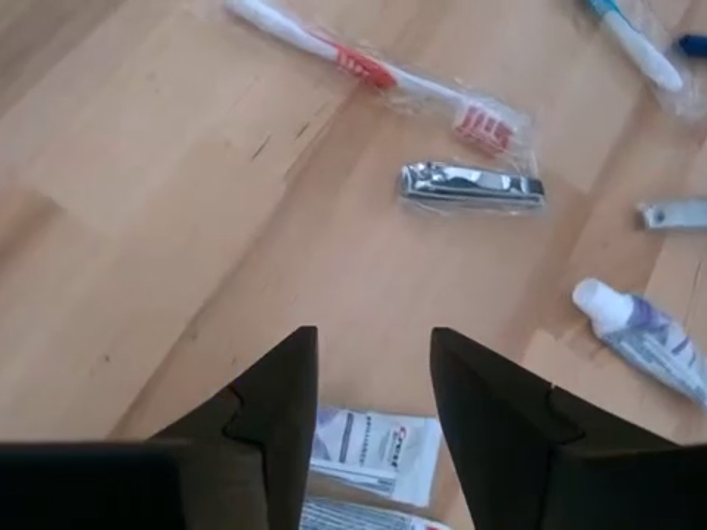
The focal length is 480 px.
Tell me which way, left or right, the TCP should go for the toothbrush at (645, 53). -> right
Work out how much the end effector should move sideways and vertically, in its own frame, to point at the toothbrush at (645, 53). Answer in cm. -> right: 17.3 and up: 8.0
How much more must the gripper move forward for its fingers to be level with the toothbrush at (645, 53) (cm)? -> 20.9
